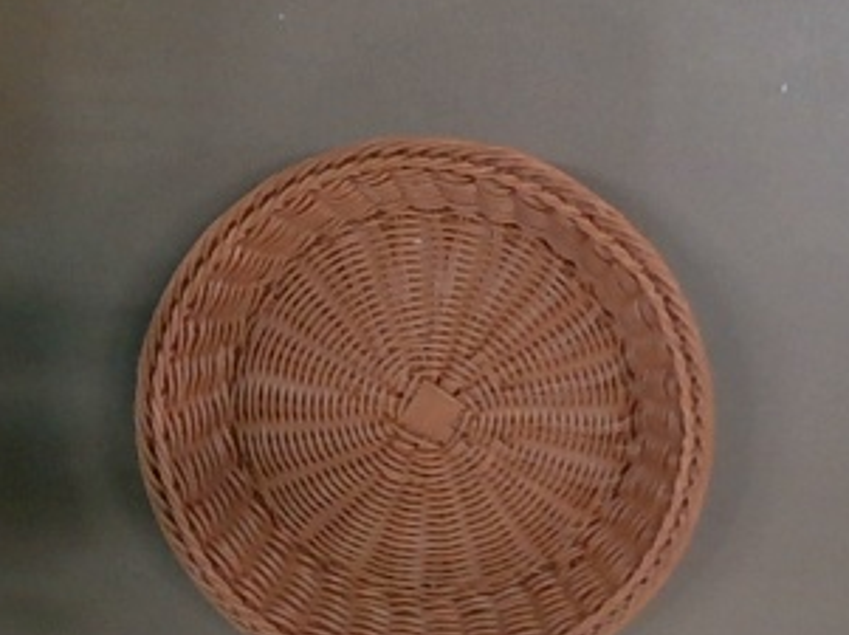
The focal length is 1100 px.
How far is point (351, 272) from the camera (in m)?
0.585
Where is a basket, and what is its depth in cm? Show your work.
Position in the image: (427, 385)
Endpoints: (139, 419), (712, 419)
Span in the image = 712 − 139 = 573 px
Actual span ≈ 29.3 cm
Depth = focal length × actual span ÷ span in the image = 1100 × 29.3 ÷ 573 = 56.2 cm
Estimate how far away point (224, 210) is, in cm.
59.2
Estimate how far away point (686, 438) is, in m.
0.559
